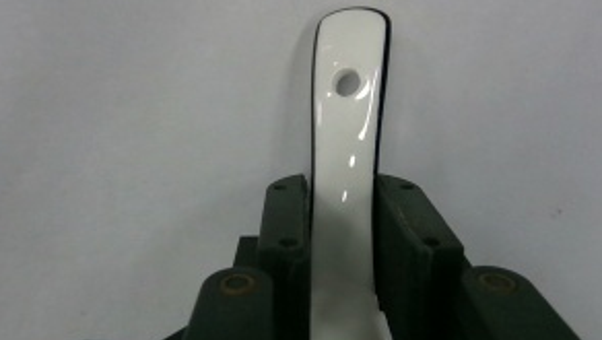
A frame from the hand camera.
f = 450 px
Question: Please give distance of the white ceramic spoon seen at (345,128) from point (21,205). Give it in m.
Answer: Approximately 0.080 m

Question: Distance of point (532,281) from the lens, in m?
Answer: Approximately 0.115 m

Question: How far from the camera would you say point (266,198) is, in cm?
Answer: Approximately 8.9 cm

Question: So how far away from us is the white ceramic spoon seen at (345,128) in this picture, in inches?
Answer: Approximately 3.8 in

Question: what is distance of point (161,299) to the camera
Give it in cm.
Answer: Approximately 10.9 cm

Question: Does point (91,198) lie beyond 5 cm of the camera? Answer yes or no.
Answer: Yes

